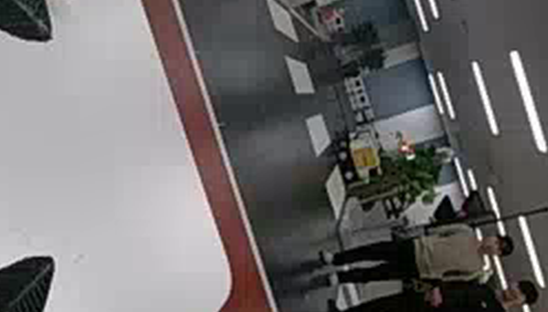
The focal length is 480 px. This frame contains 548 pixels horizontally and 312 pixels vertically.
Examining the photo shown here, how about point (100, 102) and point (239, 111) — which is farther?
point (239, 111)

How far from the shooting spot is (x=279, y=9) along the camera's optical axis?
750.0 centimetres

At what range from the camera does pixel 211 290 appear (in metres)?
0.556

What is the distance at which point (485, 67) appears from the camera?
292.91 inches

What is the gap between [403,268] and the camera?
5.072m

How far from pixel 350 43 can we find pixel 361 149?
450.9 cm

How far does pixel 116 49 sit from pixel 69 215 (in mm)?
210

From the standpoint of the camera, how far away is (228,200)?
301.6 cm

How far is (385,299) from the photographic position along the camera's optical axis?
4.865 m

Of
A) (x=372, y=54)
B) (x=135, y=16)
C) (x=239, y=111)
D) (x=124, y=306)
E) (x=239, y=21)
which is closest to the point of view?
(x=124, y=306)

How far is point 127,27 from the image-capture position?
21.16 inches

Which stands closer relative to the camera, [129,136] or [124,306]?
[124,306]

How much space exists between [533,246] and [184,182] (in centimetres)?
840.4

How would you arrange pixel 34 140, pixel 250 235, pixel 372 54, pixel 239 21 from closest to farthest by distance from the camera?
pixel 34 140 → pixel 250 235 → pixel 239 21 → pixel 372 54

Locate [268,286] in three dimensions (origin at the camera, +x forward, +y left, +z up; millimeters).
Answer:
(3271, 47, -881)

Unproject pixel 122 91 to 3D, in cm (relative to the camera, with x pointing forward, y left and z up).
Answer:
(48.8, 15.9, 6.7)

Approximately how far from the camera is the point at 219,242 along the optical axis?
616mm

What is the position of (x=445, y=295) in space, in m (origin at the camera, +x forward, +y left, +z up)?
(4.665, -1.596, -1.309)

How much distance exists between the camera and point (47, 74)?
15.06 inches

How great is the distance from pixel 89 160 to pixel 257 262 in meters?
2.866

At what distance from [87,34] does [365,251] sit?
4965mm

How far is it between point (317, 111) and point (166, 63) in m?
5.557

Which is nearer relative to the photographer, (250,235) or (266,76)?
(250,235)
